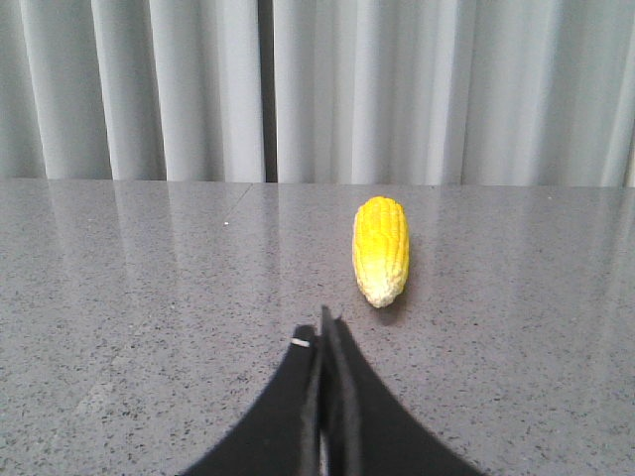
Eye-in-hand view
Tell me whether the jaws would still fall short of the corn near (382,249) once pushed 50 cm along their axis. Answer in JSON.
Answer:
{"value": false}
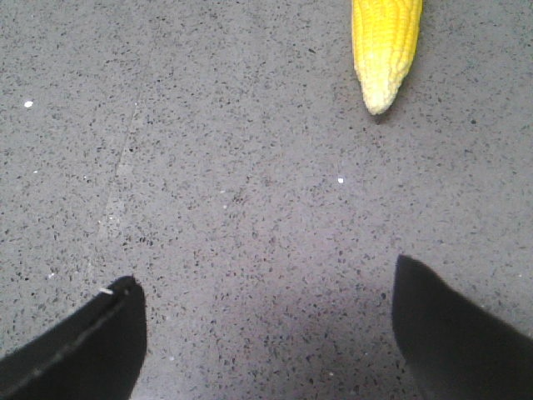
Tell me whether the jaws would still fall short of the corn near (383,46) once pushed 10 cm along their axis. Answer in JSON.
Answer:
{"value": true}
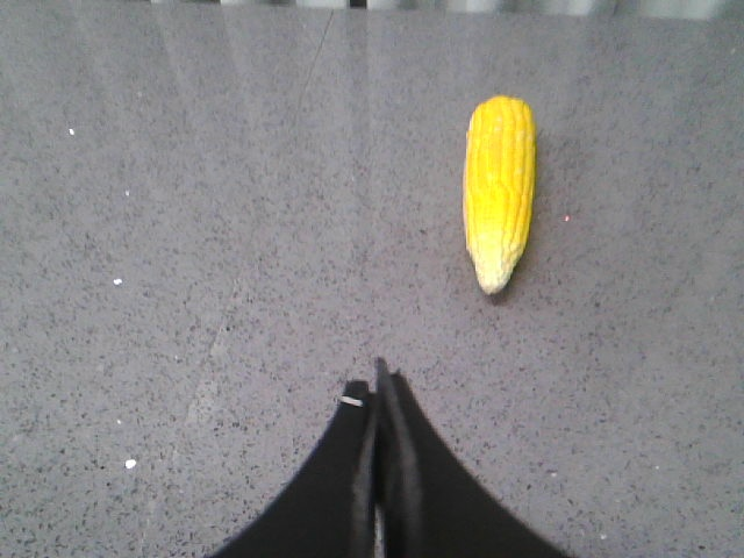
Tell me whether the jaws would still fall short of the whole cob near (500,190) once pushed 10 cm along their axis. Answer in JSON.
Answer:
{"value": true}
